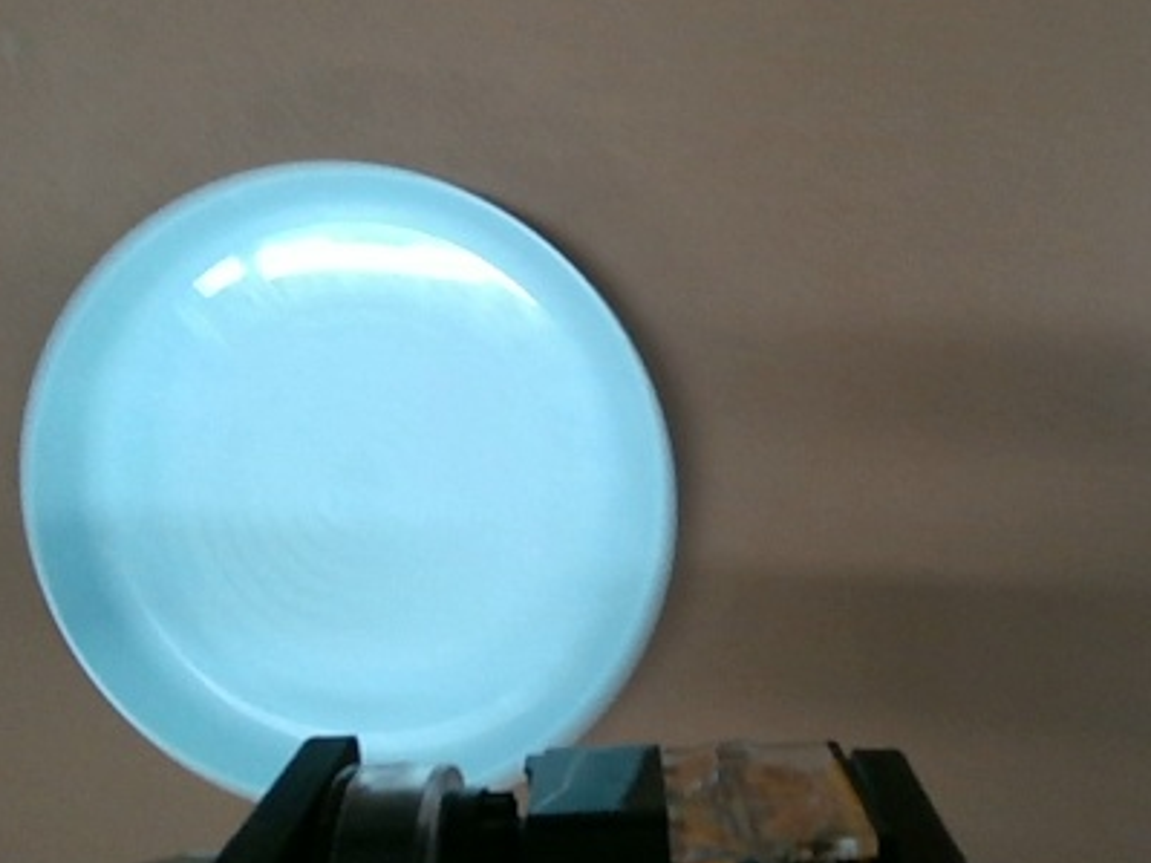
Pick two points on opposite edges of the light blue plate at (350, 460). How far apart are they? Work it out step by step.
Real size ≈ 18.3 cm
Opposite edges: (21, 489), (670, 459)
Size in the image = √((670 - 21)² + (489 - 459)²) = 650 px
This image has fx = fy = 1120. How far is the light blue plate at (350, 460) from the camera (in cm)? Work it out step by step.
Distance = focal length × real size / size in the image = 1120 × 18.3 / 650 = 31.5 cm
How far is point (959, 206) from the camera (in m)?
0.313
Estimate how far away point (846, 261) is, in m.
0.316
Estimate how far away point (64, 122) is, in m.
0.321
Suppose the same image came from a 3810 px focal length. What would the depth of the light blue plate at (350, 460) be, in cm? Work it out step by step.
Distance = focal length × real size / size in the image = 3810 × 18.3 / 650 = 107.3 cm
